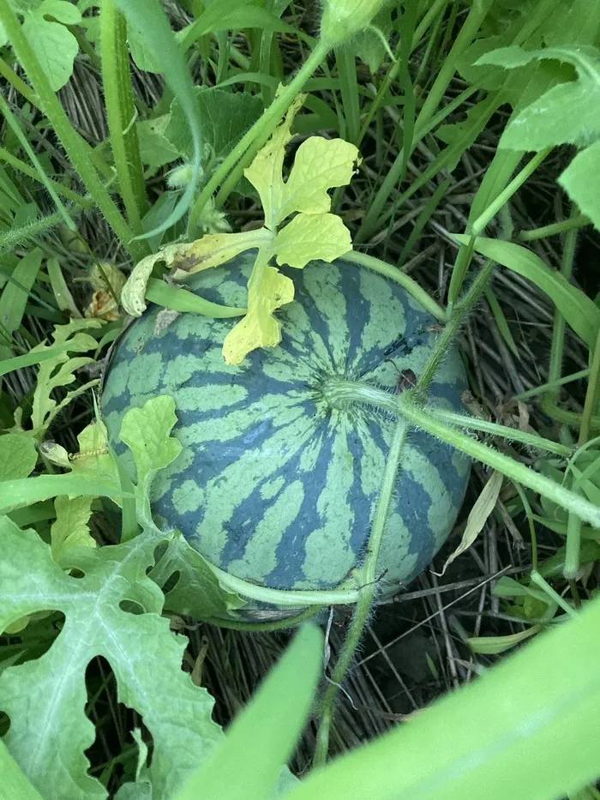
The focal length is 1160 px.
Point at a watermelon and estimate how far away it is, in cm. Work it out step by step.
Position in the image: (289, 434)
Opposite edges: (135, 321), (446, 537)
Apparent size = sqrt((446 - 135)**2 + (537 - 321)**2) = 379 px
Physical size ~ 21.7 cm
Depth = focal length * physical size / apparent size = 1160 * 21.7 / 379 = 66.4 cm
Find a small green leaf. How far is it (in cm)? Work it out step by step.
Position in the image: (62, 370)
Opposite edges: (34, 433), (84, 319)
Apparent size = sqrt((84 - 34)**2 + (433 - 319)**2) = 124 px
Physical size ~ 7.9 cm
Depth = focal length * physical size / apparent size = 1160 * 7.9 / 124 = 73.9 cm
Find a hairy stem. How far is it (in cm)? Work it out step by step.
Position in the image: (254, 139)
Opposite edges: (189, 234), (326, 46)
Apparent size = sqrt((326 - 189)**2 + (234 - 46)**2) = 233 px
Physical size ~ 12.8 cm
Depth = focal length * physical size / apparent size = 1160 * 12.8 / 233 = 63.7 cm
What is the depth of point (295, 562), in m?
0.663
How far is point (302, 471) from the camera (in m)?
0.648
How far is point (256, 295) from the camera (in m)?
0.628
